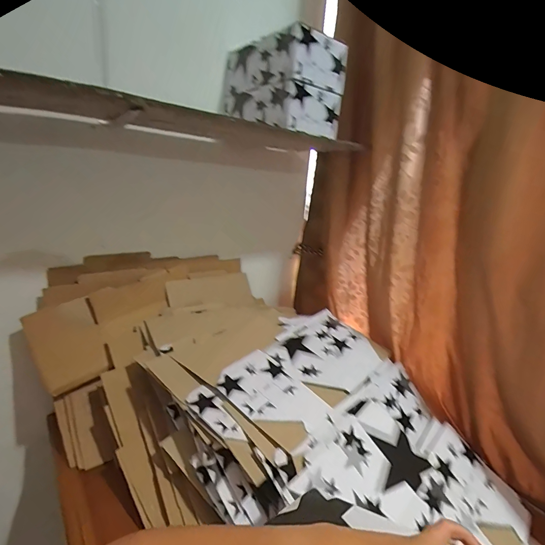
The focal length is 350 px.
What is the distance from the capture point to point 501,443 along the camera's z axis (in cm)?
78.9

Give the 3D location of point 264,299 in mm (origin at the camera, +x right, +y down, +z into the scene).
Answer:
(-26, 91, 1161)

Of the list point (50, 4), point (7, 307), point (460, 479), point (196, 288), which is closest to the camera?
point (50, 4)

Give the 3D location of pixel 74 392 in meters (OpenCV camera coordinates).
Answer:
(-0.440, 0.267, 0.774)

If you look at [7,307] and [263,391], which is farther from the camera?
[7,307]

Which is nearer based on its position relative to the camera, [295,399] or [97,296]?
[295,399]

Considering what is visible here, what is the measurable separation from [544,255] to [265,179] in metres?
0.707

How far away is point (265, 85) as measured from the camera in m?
0.762

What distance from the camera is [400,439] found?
0.642m

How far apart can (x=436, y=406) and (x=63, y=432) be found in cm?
86.9

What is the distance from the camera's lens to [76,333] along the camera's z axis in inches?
32.74

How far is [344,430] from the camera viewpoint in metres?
0.613

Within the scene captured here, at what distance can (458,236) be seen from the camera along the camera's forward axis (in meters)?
0.789

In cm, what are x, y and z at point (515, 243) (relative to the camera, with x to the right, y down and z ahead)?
(44.3, -5.4, 63.7)

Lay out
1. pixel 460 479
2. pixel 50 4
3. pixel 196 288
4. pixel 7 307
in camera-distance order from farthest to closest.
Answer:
pixel 196 288, pixel 7 307, pixel 460 479, pixel 50 4

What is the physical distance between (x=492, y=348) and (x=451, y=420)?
245 millimetres

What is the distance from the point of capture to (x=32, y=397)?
88.3cm

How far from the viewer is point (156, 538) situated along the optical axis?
29.5 centimetres

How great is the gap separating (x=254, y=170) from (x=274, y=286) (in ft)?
1.264

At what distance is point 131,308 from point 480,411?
2.846ft

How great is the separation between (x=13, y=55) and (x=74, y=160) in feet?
0.771

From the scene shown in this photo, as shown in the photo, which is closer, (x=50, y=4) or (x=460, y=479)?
(x=50, y=4)

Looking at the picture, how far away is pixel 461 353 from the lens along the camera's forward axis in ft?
2.720
